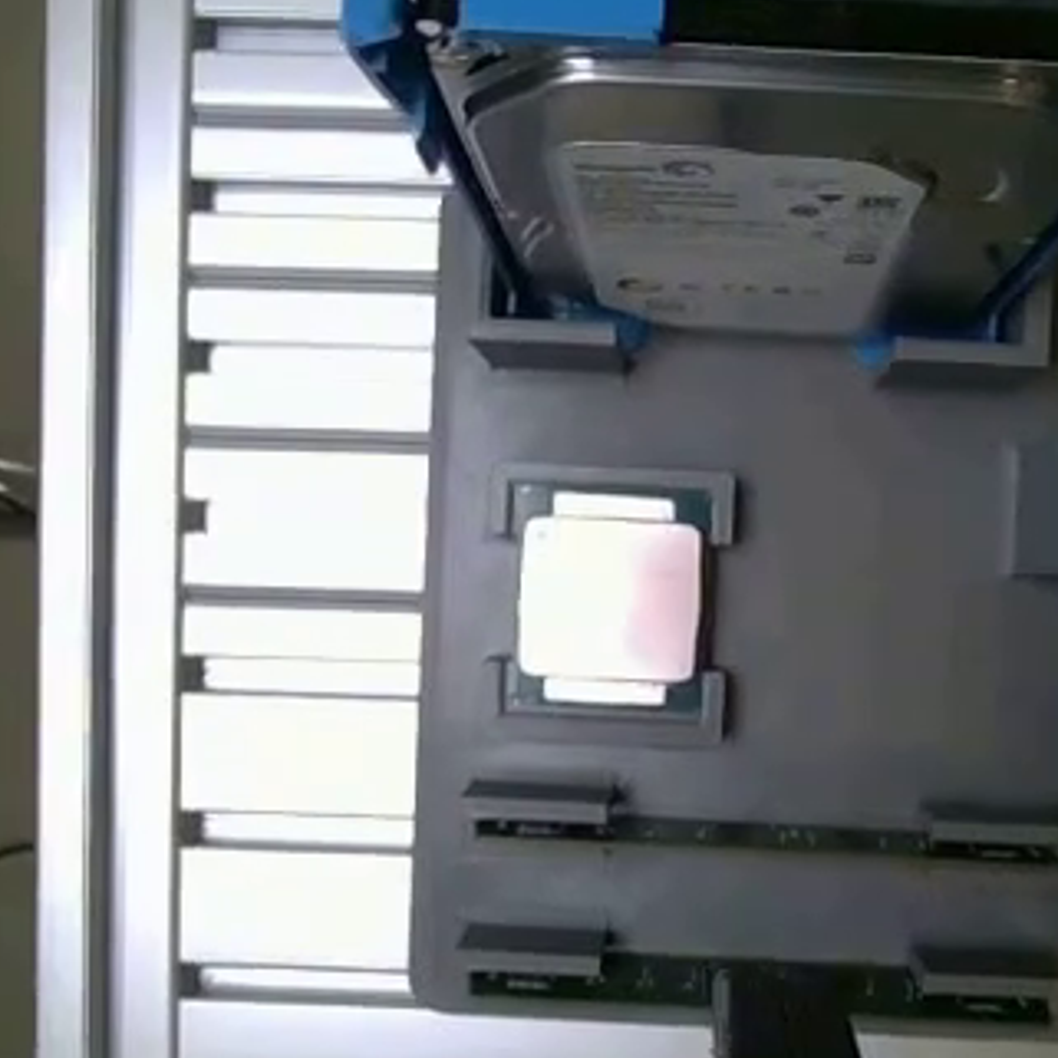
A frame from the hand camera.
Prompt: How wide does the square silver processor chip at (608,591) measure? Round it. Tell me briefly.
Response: About 0.04 m, judging by the image.

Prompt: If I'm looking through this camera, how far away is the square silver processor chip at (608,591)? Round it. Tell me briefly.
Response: 0.30 m.

